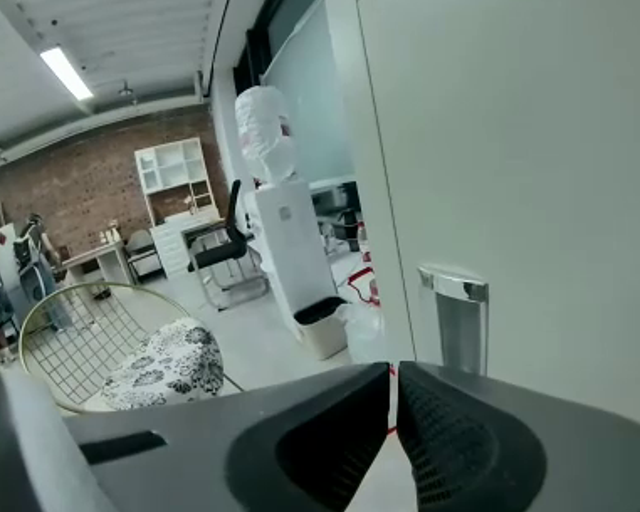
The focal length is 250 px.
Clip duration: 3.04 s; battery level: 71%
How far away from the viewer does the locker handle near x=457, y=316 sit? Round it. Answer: 5 inches
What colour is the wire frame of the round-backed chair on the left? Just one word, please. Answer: Gold
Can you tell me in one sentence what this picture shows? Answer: A gripper's view of an office-like room, with a pale door or panel with a metal handle close by on the right, and a water dispenser, chairs, a desk and a shelf unit further back.
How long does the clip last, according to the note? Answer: The clip lasts 3.04 s.
